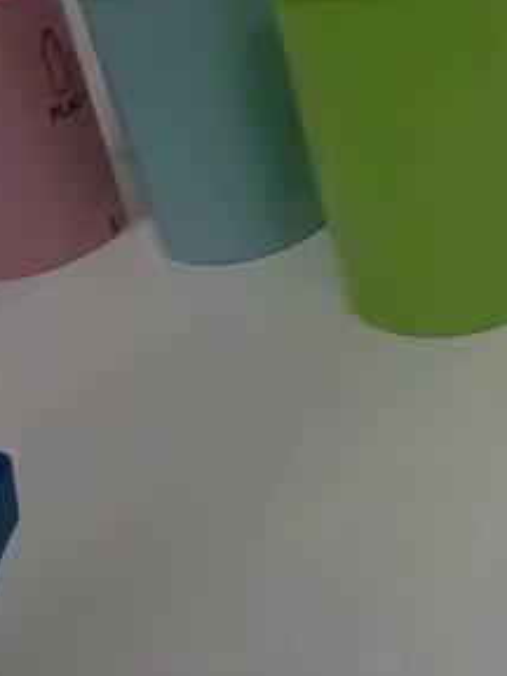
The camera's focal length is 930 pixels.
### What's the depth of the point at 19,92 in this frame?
0.675 meters.

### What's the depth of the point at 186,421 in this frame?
0.532 meters.

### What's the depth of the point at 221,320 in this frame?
0.618 meters.

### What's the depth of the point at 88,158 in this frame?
0.739 meters.

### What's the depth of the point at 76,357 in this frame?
0.619 meters.

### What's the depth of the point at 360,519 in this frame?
0.435 meters.

